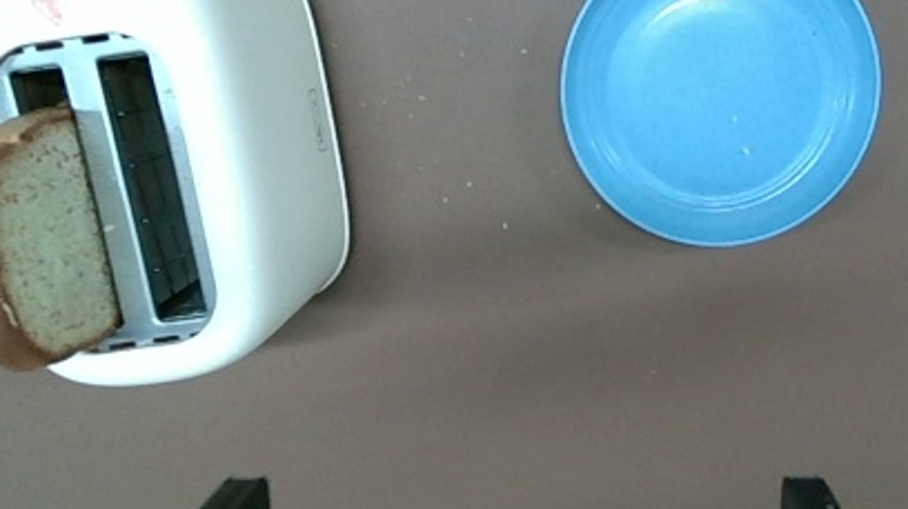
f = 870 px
Could the gripper sweep through the whole left half of the photo and hit the toaster? Yes.
Would packing the toaster away shrink the tally of items right of the gripper in the camera's view? No.
